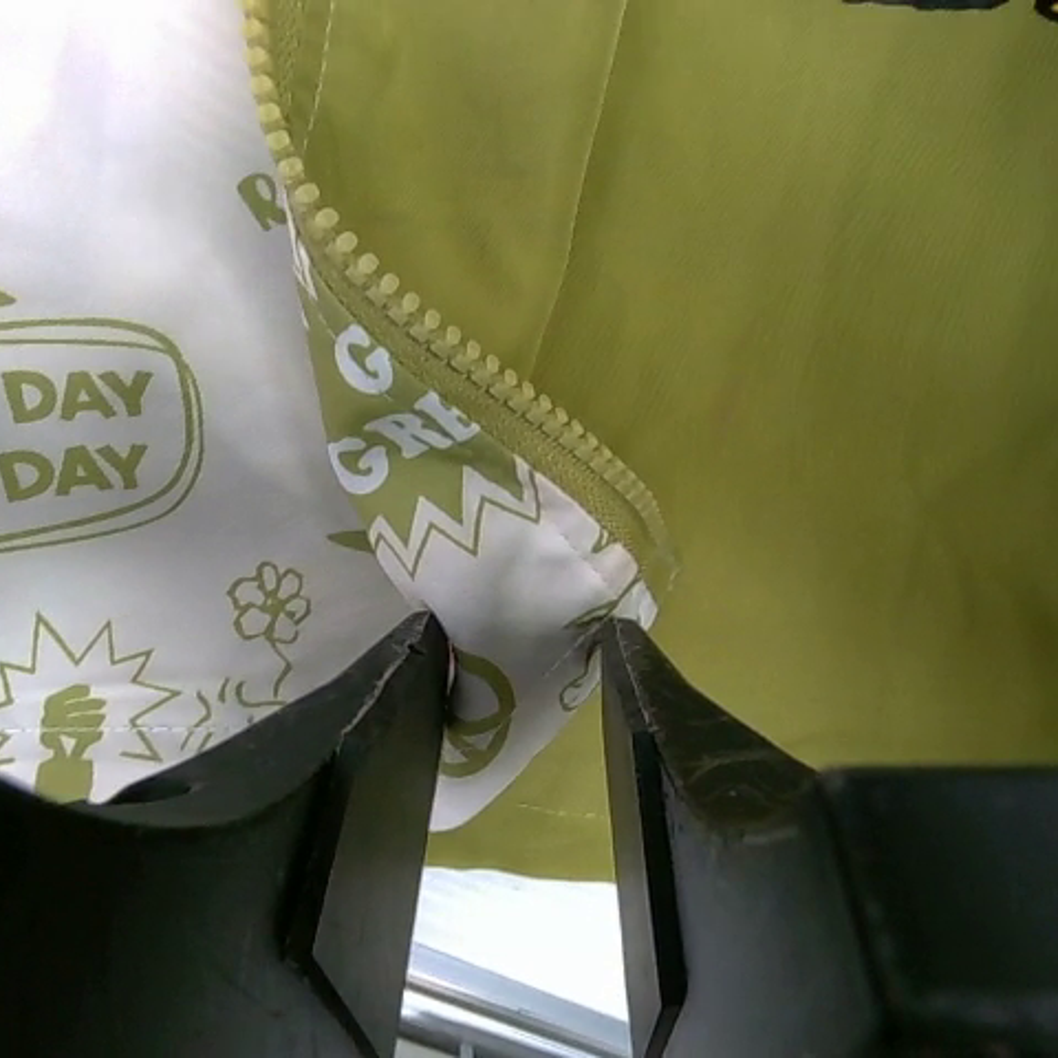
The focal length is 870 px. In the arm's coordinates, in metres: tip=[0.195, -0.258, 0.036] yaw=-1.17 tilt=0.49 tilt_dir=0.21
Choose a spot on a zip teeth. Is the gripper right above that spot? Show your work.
Zip teeth: at (441, 336)
Spot straight below the gripper: (521, 634)
Offset right in the image ≈ -0.010 m
Offset up in the image ≈ 0.051 m
Image right, in the arm's axes = (cos(yaw), sin(yaw)) = (cos(-1.17), sin(-1.17)) = (0.390, -0.921)
Image up, in the arm's axes = (-sin(yaw), cos(yaw)) = (0.921, 0.390)
Move = offset right · image right + offset up · image up = -0.010 · (0.390, -0.921) + 0.051 · (0.921, 0.390) = (0.043, 0.029) m
Target = tip + move = (0.195, -0.258) + (0.043, 0.029) = (0.238, -0.229) m
Distance to move = √(0.043² + 0.029²) = 0.052 m
Lined up (within 0.02 m)? 0.052 ≥ 0.02, so no
